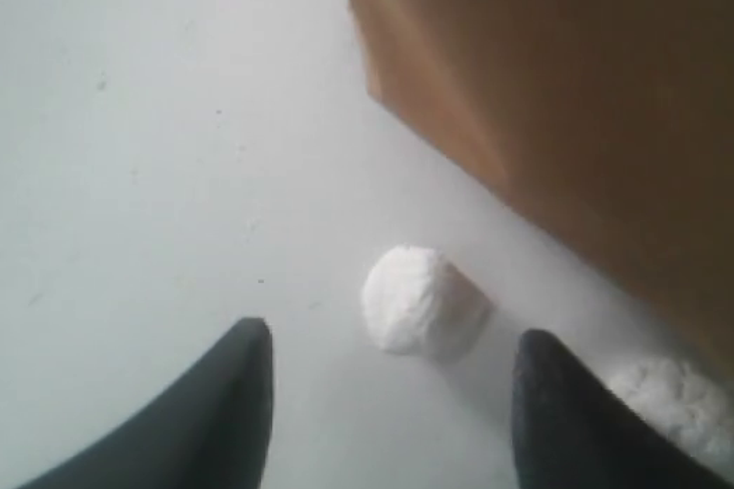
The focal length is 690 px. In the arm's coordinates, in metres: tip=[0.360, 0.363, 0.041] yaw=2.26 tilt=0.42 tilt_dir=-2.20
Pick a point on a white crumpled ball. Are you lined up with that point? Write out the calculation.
White crumpled ball: pixel (425, 299)
Spot straight below the gripper: (399, 358)
Offset right in the picture ≈ 0.005 m
Offset up in the picture ≈ 0.013 m
Picture right, in the arm's axes = (cos(yaw), sin(yaw)) = (cos(2.26), sin(2.26)) = (-0.636, 0.772)
Picture up, in the arm's axes = (-sin(yaw), cos(yaw)) = (-0.772, -0.636)
Move = offset right × picture right + offset up × picture up = 0.005 × (-0.636, 0.772) + 0.013 × (-0.772, -0.636) = (-0.013, -0.004) m
New position = tip + move = (0.360, 0.363) + (-0.013, -0.004) = (0.347, 0.359) m
Distance to move = √((-0.013)² + (-0.004)²) = 0.014 m
Lined up (within 0.02 m)? 0.014 < 0.02, so yes
